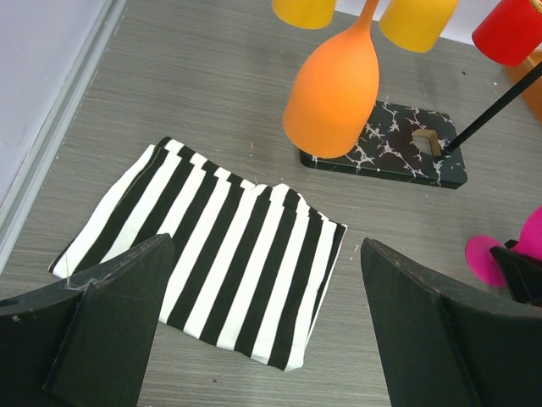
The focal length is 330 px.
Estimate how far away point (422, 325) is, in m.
0.090
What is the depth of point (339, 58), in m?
0.261
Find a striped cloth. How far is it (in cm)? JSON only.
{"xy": [257, 252], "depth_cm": 40.2}
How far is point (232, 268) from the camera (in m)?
0.388
